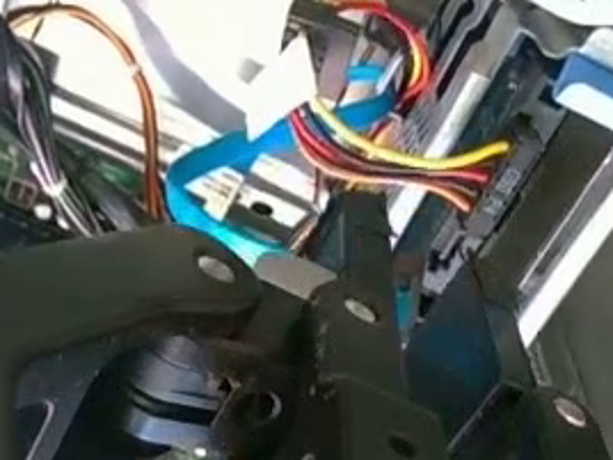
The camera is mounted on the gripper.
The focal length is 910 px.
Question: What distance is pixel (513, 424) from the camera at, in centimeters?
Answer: 11.8 cm.

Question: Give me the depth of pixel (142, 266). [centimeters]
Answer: 10.6 cm.

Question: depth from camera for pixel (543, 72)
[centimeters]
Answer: 18.8 cm.

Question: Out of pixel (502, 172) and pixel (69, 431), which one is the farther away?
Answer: Pixel (502, 172).

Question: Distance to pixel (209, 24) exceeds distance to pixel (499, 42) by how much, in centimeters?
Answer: 14.1 cm.

